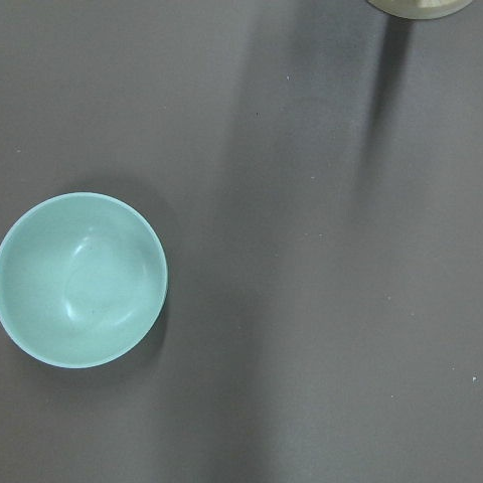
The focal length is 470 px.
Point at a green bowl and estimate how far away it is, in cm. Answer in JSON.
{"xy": [81, 267], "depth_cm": 40.7}
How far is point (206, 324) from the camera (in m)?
0.408
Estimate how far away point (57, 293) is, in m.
0.400
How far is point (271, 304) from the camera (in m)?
0.410
